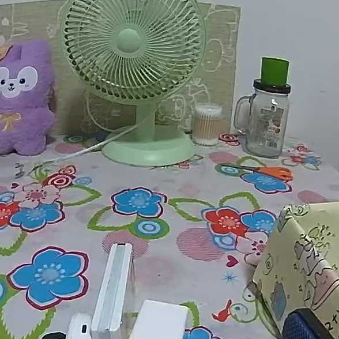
### Distance from the flowered table near (170, 199) to the green desk fan near (135, 61) (inches)? Format: JSON
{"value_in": 8.0}

### Depth reading at the green desk fan near (135, 61) (inches)? Format: JSON
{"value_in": 19.1}

### I'm checking: the flowered table near (170, 199) further than 30 inches from the camera? Format: JSON
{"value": false}

